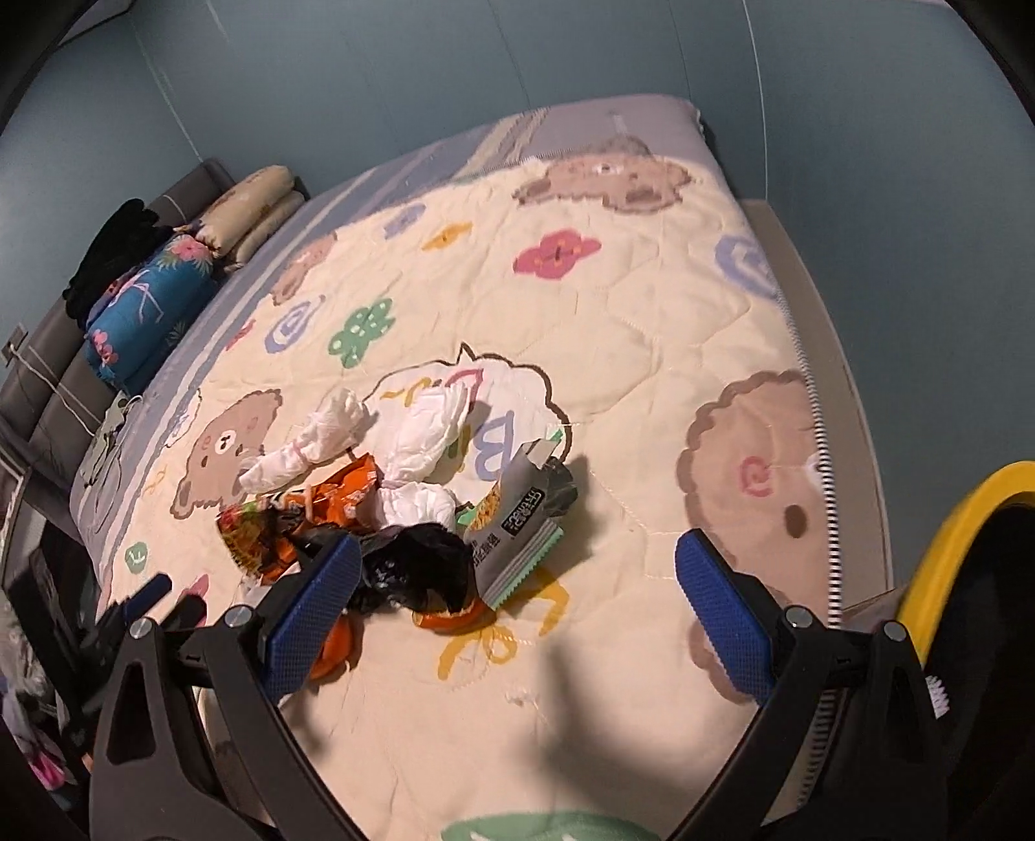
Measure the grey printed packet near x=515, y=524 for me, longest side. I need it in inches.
That's around 3.0 in.
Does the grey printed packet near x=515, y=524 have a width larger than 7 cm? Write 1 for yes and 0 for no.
0
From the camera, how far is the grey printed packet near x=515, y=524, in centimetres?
The grey printed packet near x=515, y=524 sits about 17.7 cm away.
